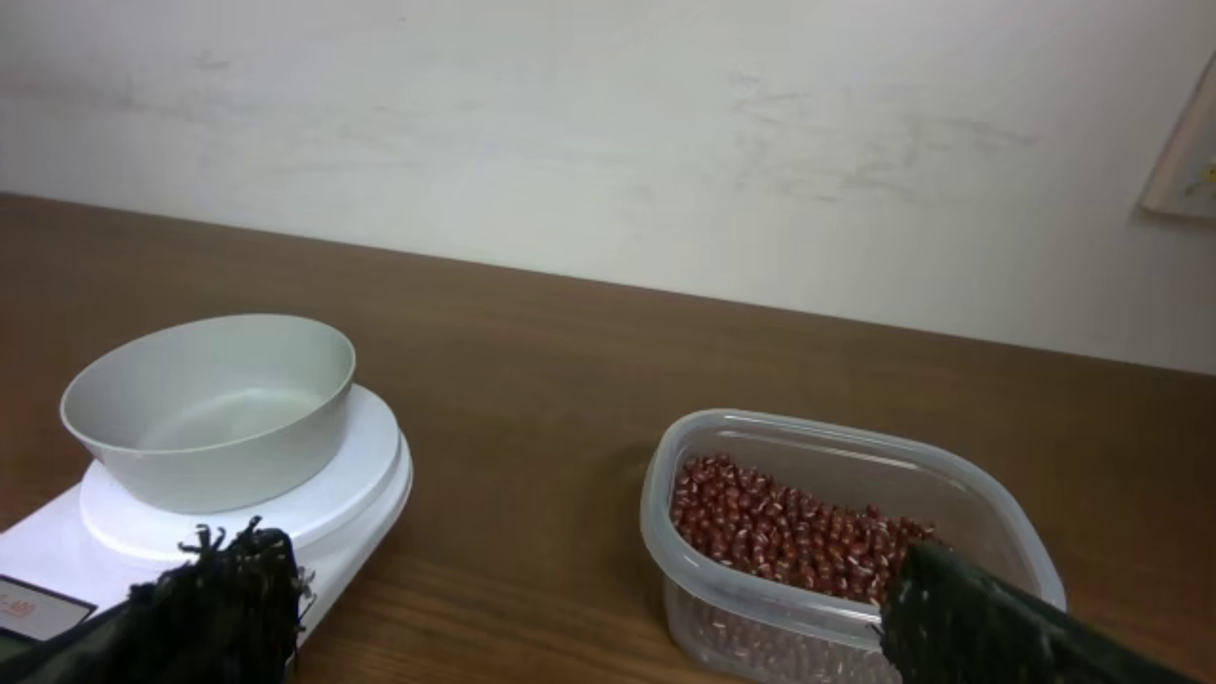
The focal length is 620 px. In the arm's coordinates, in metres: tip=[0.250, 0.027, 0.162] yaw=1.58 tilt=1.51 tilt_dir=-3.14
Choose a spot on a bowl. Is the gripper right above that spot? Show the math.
Bowl: at (204, 409)
Spot straight below the gripper: below the picture
Offset right in the picture: about -0.209 m
Offset up in the picture: about 0.208 m
Picture right, in the arm's axes = (cos(yaw), sin(yaw)) = (cos(1.58), sin(1.58)) = (-0.009, 1.000)
Picture up, in the arm's axes = (-sin(yaw), cos(yaw)) = (-1.000, -0.009)
Move = offset right * picture right + offset up * picture up = -0.209 * (-0.009, 1.000) + 0.208 * (-1.000, -0.009) = (-0.206, -0.211) m
New position = tip + move = (0.250, 0.027) + (-0.206, -0.211) = (0.044, -0.184) m
Distance to move = sqrt((-0.206)^2 + (-0.211)^2) = 0.295 m
Lined up (within 0.02 m)? 0.295 >= 0.02, so no
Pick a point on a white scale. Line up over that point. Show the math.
White scale: at (90, 548)
Spot straight below the gripper: below the picture
Offset right in the picture: about -0.220 m
Offset up in the picture: about 0.129 m
Picture right, in the arm's axes = (cos(yaw), sin(yaw)) = (cos(1.58), sin(1.58)) = (-0.009, 1.000)
Picture up, in the arm's axes = (-sin(yaw), cos(yaw)) = (-1.000, -0.009)
Move = offset right * picture right + offset up * picture up = -0.220 * (-0.009, 1.000) + 0.129 * (-1.000, -0.009) = (-0.127, -0.221) m
New position = tip + move = (0.250, 0.027) + (-0.127, -0.221) = (0.123, -0.194) m
Distance to move = sqrt((-0.127)^2 + (-0.221)^2) = 0.255 m
Lined up before the move (within 0.02 m)? 0.255 >= 0.02, so no
